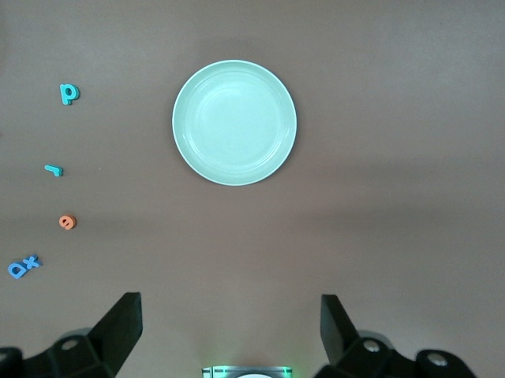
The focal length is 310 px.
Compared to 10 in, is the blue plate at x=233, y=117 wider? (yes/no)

No

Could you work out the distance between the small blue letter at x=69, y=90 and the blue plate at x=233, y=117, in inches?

approx 10.7 in

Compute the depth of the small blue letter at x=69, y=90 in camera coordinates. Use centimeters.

Somewhere near 49.4 cm.

